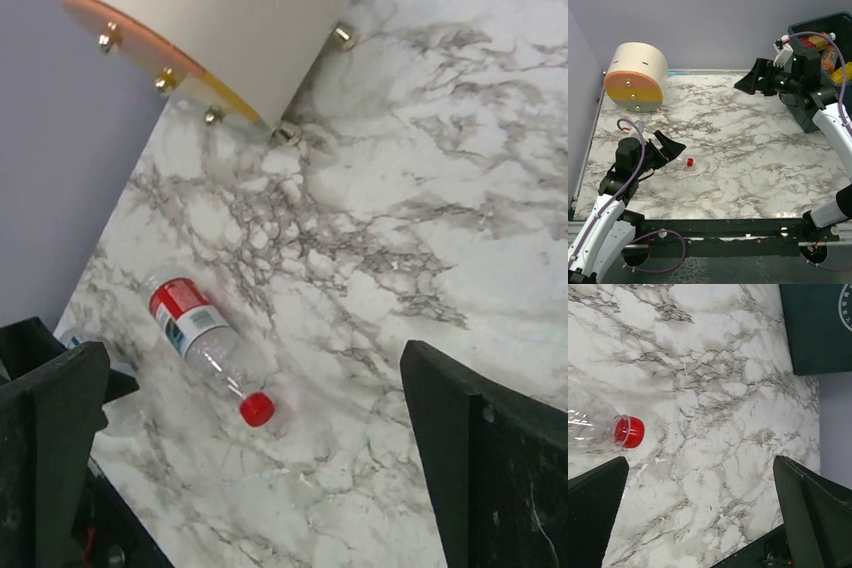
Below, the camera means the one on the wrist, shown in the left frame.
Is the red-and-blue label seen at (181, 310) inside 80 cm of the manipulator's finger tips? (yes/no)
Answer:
Yes.
